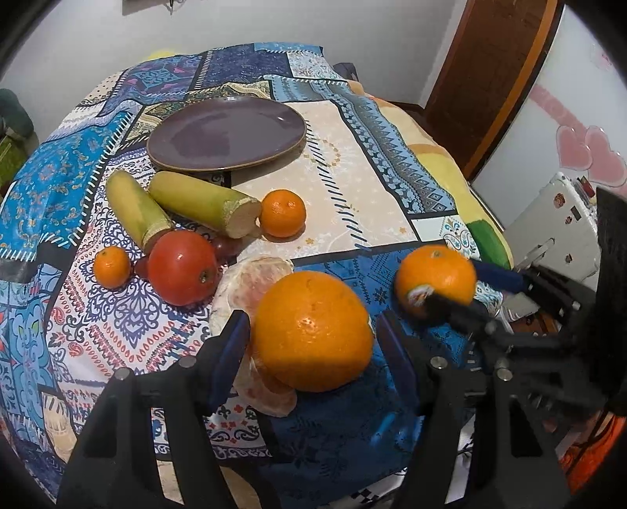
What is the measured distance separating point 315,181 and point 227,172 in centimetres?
9.2

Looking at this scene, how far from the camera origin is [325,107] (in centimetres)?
33.3

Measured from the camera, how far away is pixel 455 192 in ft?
0.929

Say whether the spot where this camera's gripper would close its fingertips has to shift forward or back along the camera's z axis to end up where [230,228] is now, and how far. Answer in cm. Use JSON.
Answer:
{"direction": "forward", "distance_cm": 2.4}

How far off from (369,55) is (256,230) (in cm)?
179.5

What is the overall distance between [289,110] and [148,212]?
23.2 centimetres

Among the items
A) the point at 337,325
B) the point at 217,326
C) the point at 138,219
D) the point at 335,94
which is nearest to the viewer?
the point at 337,325

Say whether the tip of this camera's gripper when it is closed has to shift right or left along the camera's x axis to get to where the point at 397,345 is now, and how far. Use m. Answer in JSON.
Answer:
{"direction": "right", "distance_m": 0.032}

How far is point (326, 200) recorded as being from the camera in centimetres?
22.6

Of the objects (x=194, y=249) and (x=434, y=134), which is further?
(x=434, y=134)

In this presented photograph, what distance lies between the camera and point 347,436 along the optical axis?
0.112 m

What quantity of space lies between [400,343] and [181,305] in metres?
0.127

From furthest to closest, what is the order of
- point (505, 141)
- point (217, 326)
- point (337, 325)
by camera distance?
point (505, 141)
point (217, 326)
point (337, 325)

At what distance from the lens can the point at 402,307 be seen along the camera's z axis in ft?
0.575

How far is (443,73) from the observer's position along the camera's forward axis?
4.657ft

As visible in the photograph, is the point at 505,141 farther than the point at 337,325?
Yes

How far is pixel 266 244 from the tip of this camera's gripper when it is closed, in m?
0.078

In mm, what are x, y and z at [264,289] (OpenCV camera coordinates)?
(-32, 24, 151)

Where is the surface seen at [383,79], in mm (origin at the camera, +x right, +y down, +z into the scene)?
(547, -1373, 1497)

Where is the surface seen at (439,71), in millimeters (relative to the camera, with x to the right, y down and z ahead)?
(1089, -1568, 1440)

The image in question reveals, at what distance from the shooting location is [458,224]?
0.248 metres

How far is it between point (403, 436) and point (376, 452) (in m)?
0.022

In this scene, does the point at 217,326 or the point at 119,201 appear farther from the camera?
the point at 119,201

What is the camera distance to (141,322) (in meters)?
0.130

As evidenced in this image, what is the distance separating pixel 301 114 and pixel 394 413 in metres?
0.366

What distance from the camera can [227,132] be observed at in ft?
0.854

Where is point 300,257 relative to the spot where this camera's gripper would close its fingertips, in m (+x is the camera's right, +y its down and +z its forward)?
(-0.010, -0.031, 0.052)
